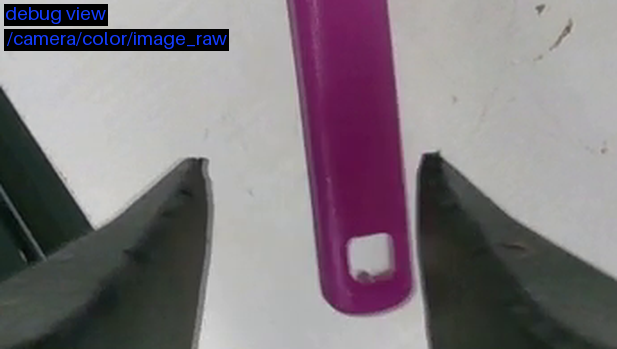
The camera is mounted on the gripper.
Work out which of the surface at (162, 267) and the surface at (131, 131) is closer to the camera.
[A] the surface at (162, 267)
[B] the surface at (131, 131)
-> [A]
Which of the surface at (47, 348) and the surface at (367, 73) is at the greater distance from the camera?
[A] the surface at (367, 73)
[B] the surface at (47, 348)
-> [A]
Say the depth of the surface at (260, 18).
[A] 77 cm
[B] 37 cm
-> [B]
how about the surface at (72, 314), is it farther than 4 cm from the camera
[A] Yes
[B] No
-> [A]
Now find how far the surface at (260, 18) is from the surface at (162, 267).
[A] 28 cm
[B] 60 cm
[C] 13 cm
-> [A]
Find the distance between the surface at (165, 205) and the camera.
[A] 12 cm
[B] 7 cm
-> [A]
